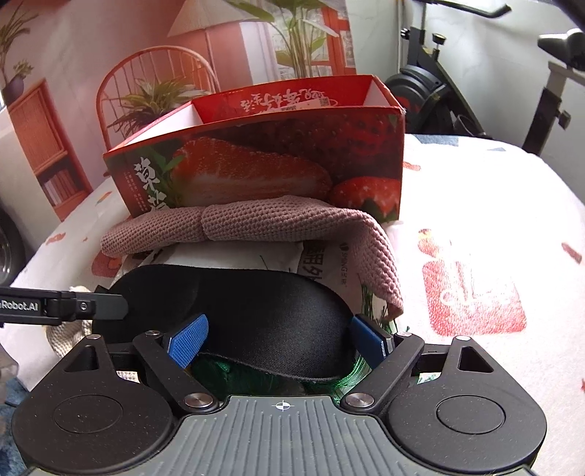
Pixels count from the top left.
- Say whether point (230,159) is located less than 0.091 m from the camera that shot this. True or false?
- False
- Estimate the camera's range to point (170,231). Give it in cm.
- It's roughly 23.6 cm from the lens.
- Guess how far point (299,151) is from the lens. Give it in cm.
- Around 20.6 cm.
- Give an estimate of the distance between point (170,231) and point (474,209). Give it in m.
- It's about 0.335 m.
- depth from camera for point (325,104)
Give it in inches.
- Depth: 14.4 in.
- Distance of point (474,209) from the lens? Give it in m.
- 0.261 m or so.
